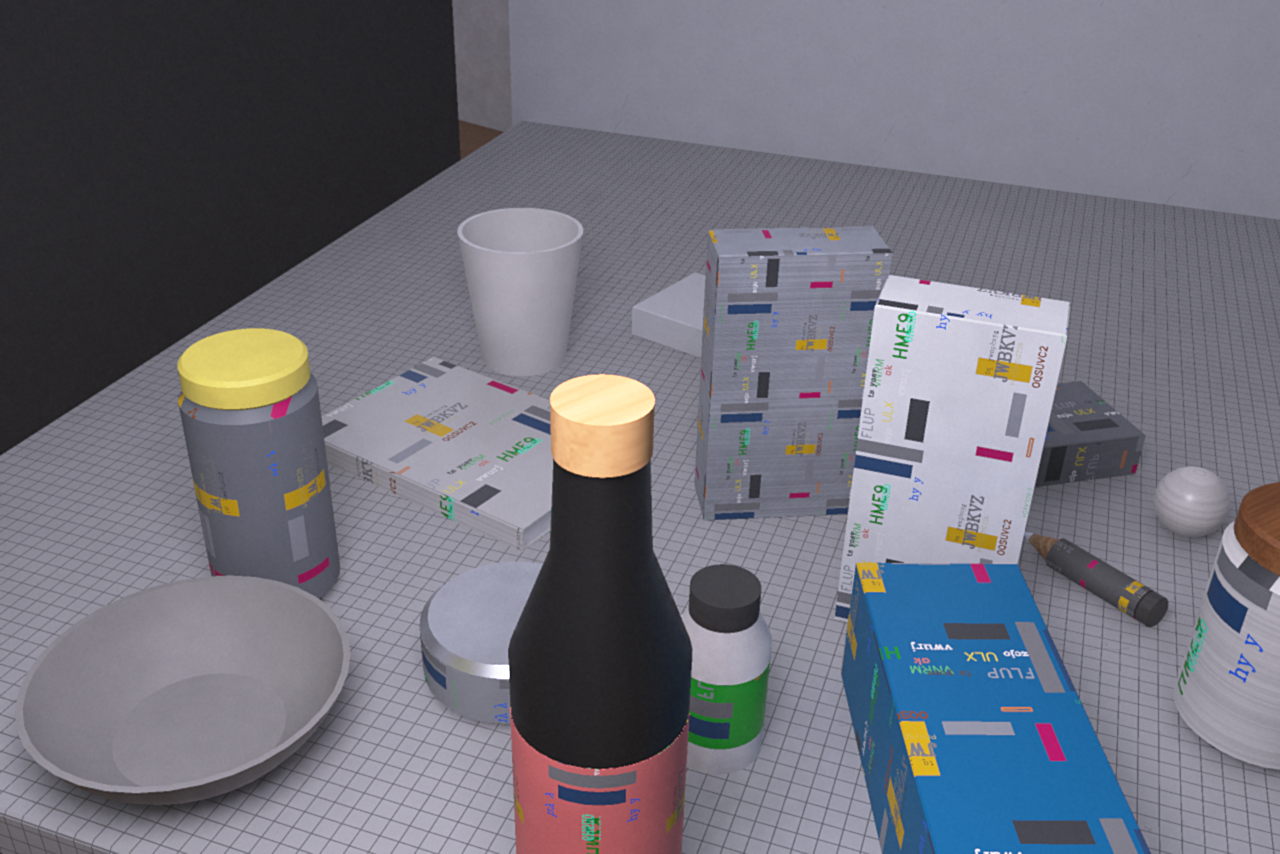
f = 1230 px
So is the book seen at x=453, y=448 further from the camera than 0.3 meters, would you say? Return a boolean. True
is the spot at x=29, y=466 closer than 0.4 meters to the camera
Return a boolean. False
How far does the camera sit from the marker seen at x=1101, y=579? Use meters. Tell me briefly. The depth is 0.644 meters.
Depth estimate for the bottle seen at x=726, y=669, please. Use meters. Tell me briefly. 0.509 meters, roughly.
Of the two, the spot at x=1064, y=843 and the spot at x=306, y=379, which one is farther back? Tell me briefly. Probably the spot at x=306, y=379.
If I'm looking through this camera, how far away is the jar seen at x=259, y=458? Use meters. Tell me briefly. Maybe 0.574 meters.
